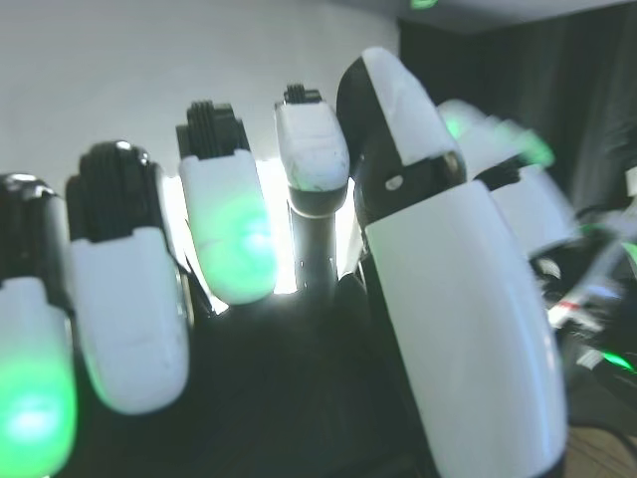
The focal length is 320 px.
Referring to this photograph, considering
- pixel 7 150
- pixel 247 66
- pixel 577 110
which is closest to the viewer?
pixel 7 150

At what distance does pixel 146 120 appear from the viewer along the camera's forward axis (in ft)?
1.23

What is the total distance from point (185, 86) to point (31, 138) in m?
0.18

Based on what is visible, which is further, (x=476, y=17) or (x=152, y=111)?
(x=476, y=17)

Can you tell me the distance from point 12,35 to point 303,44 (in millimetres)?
349

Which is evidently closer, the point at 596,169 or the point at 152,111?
the point at 152,111

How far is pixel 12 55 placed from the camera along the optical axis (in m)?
0.29

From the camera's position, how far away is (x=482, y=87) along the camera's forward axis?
2.291ft

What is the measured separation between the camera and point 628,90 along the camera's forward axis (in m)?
0.58

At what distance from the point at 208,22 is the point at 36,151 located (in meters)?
0.25

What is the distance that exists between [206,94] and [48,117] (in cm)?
17.7

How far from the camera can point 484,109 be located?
27.79 inches

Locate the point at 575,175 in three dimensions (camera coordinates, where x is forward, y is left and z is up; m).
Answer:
(0.636, -0.531, 0.167)

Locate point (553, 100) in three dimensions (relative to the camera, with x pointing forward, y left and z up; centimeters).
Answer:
(61.9, -47.5, 31.8)

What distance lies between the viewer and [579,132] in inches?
24.19

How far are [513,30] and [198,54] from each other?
2.085 ft

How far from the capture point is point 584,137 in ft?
2.01

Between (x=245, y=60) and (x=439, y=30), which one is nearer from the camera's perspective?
(x=245, y=60)

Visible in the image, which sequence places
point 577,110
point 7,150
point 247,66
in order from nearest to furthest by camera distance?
point 7,150, point 247,66, point 577,110

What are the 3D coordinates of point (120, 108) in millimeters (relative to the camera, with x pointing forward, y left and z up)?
(357, 232, 172)

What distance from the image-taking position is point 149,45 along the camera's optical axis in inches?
13.94

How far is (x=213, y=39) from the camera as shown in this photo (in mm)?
394

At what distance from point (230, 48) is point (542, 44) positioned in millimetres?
614
